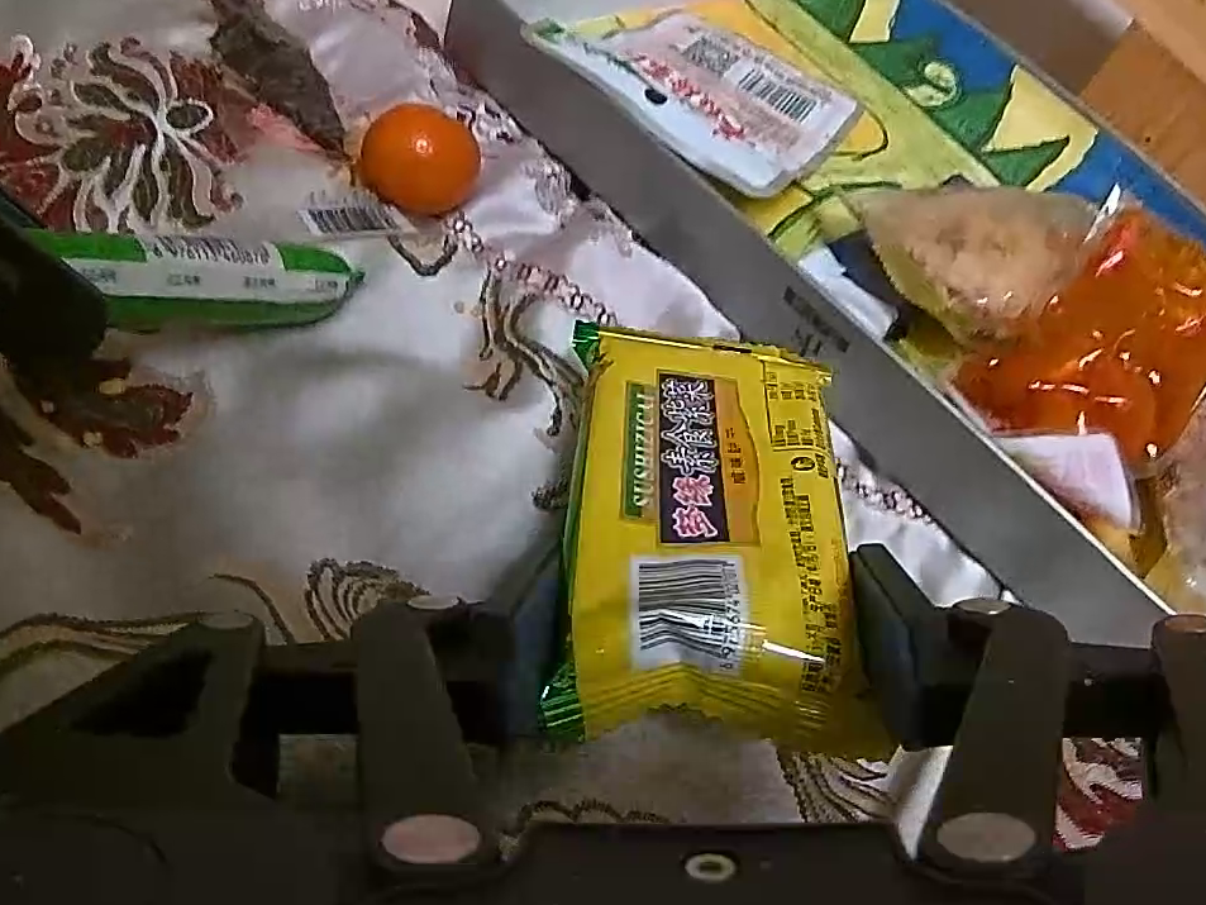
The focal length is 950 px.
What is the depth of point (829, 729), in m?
0.12
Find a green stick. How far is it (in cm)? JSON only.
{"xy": [220, 277], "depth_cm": 17.6}
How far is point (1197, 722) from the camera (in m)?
0.07
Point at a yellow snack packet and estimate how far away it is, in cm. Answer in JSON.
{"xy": [714, 518], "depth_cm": 14.7}
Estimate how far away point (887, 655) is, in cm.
11.3
